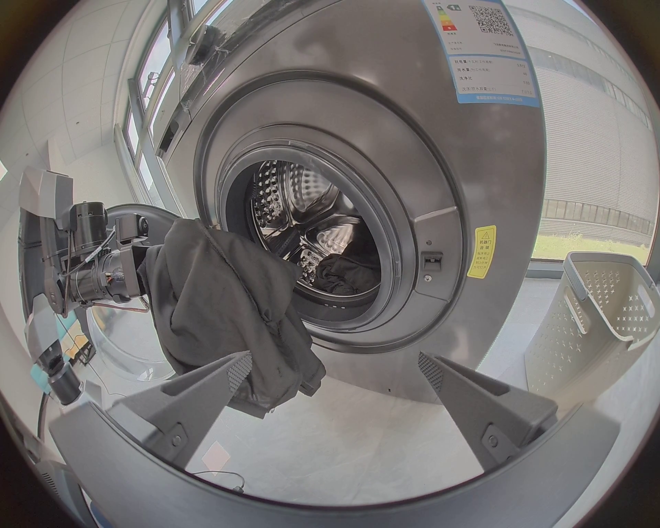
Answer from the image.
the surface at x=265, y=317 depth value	18.4 centimetres
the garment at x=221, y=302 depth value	16.1 centimetres
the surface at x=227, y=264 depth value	17.1 centimetres
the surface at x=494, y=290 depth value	14.0 centimetres
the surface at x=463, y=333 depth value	18.8 centimetres
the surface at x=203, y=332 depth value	14.9 centimetres
